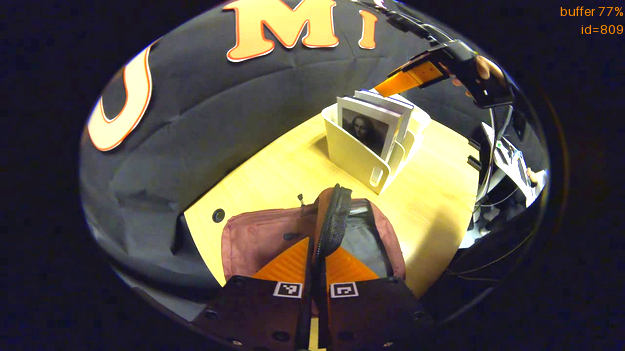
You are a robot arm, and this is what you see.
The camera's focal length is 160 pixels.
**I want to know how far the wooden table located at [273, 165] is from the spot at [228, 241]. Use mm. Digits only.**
337

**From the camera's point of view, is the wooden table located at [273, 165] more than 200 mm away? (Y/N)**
Y.

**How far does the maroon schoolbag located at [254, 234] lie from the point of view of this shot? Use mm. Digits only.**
302

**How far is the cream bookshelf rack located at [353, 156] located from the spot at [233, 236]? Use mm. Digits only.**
367

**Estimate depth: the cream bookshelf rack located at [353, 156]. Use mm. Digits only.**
399

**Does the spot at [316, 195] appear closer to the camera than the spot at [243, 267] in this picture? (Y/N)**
N.

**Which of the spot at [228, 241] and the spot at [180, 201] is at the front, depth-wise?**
spot at [228, 241]

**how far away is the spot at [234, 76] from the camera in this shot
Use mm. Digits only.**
269

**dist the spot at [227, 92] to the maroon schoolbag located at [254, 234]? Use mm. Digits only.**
393

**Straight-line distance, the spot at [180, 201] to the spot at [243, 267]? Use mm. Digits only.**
373

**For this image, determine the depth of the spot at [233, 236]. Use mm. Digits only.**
288

